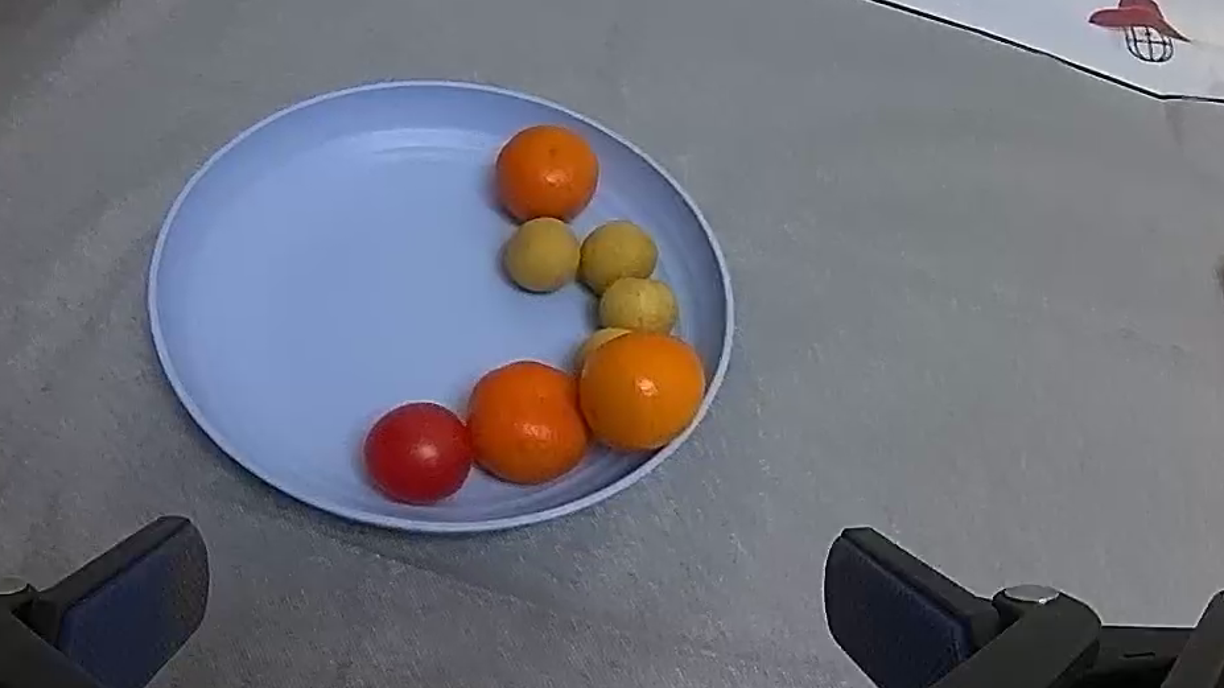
If the goal is to get the blue plate at (325, 280) nearer the photo's vertical midline, should I tap its left or right side?
A) right B) left
Answer: B
Of two statements, 'the blue plate at (325, 280) is left of the centre' and 'the blue plate at (325, 280) is right of the centre', which is true, the first or the second?
A) the second B) the first
Answer: B
